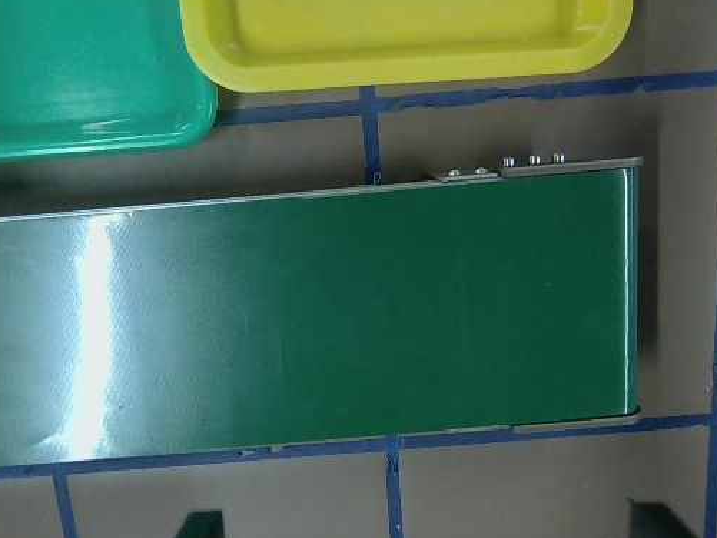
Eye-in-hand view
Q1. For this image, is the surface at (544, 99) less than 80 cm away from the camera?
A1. yes

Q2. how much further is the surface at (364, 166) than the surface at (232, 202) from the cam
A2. 6.5 cm

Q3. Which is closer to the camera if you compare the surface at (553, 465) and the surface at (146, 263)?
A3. the surface at (146, 263)

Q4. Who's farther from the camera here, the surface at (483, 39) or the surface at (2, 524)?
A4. the surface at (2, 524)

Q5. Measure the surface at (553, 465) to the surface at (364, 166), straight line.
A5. 25.9 cm

